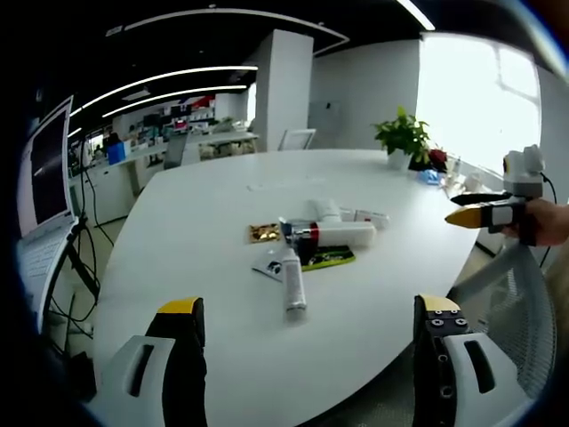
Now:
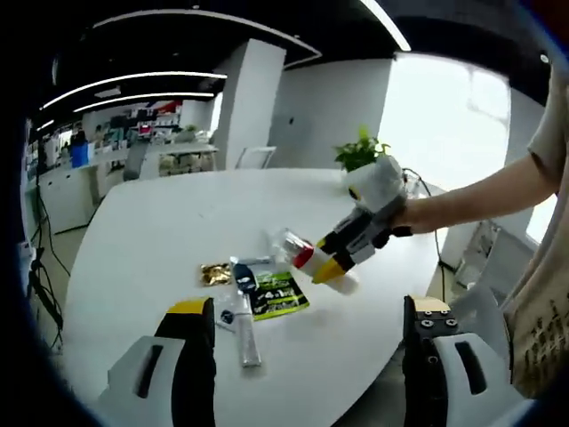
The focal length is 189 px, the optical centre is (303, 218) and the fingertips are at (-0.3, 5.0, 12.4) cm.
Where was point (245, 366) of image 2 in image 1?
[290, 309]
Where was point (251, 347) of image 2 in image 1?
[297, 292]
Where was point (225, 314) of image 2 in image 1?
[273, 265]
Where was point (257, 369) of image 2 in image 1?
[301, 313]
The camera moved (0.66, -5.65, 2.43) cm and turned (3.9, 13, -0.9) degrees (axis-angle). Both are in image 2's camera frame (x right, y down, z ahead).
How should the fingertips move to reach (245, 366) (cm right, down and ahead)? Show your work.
Same point in image 1: (290, 309)
Lens distortion: too large to triangulate
Estimated depth: about 17.1 cm
Right of the camera: about -7.1 cm
Down from the camera: about 18.3 cm
From the fingertips = (right, down, depth) - fingertips = (-7.1, 18.3, 17.1) - (-0.3, 5.0, 12.4) = (-6.8, 13.3, 4.7) cm
Would the fingertips close on that exact spot? no
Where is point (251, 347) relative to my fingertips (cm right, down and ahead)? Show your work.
Same point in image 1: (297, 292)
Lens distortion: too large to triangulate
Estimated depth: about 19.3 cm
Right of the camera: about -6.6 cm
Down from the camera: about 16.5 cm
From the fingertips = (right, down, depth) - fingertips = (-6.6, 16.5, 19.3) - (-0.3, 5.0, 12.4) = (-6.3, 11.5, 6.9) cm
Would the fingertips close on that exact spot? no
